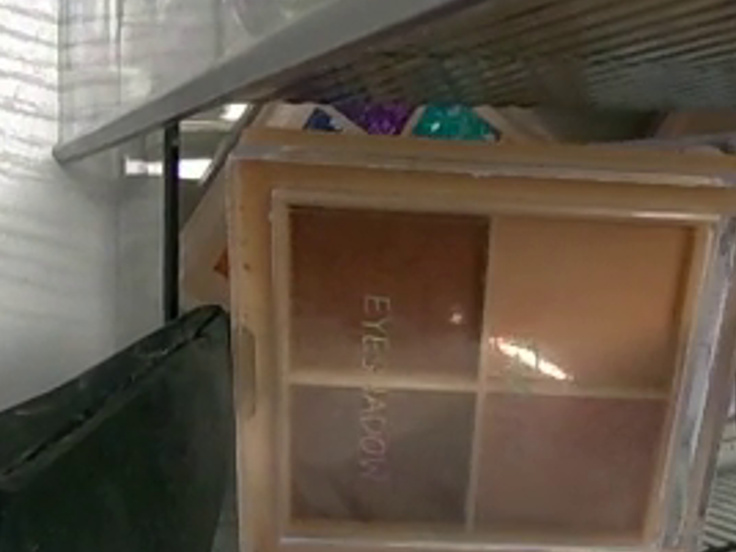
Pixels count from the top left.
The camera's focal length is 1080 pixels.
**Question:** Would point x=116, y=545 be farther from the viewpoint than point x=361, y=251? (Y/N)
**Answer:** N

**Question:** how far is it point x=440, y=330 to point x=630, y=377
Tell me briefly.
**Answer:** Approximately 2.6 centimetres.

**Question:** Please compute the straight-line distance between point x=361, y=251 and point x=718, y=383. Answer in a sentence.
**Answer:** The distance is about 5.1 centimetres.

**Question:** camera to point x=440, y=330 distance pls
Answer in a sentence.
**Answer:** I'd say 14.2 centimetres.

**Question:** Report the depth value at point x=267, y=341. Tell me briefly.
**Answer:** 14.4 centimetres from the camera.

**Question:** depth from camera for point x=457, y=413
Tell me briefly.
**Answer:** Maybe 14.6 centimetres.

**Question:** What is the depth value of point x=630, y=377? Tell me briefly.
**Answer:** Around 14.2 centimetres.

